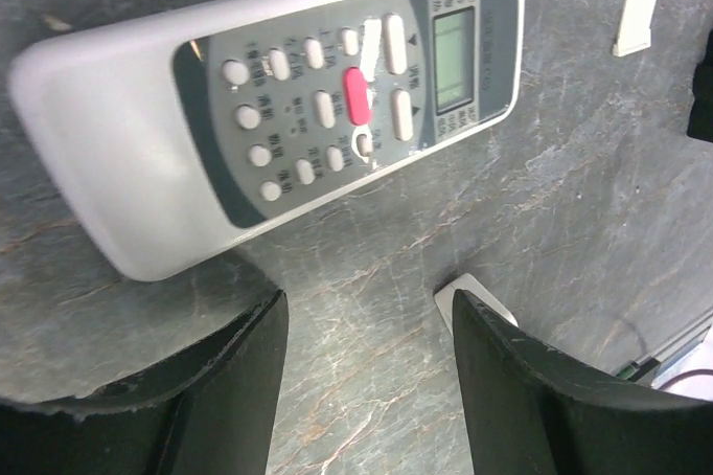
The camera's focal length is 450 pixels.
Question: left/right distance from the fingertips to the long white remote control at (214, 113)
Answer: Left 1.3 inches

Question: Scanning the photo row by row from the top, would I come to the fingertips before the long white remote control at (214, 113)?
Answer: No

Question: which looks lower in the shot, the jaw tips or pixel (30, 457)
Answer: Pixel (30, 457)

